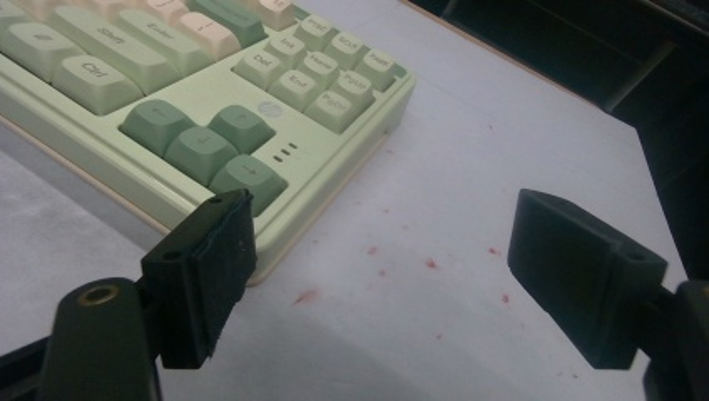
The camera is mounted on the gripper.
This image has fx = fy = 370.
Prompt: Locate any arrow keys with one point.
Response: (201,146)

